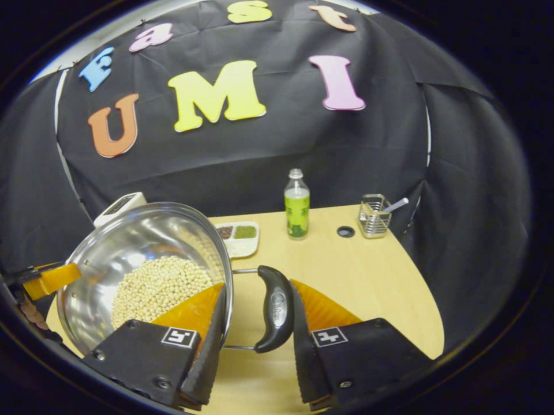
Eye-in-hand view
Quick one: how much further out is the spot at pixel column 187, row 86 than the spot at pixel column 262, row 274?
0.365 m.
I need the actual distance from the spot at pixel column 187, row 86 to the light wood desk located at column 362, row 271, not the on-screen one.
0.883 m.
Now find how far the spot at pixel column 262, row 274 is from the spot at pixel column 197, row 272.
0.107 m.
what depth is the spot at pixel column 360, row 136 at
0.637 m.
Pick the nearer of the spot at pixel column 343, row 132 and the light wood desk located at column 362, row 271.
The light wood desk located at column 362, row 271.
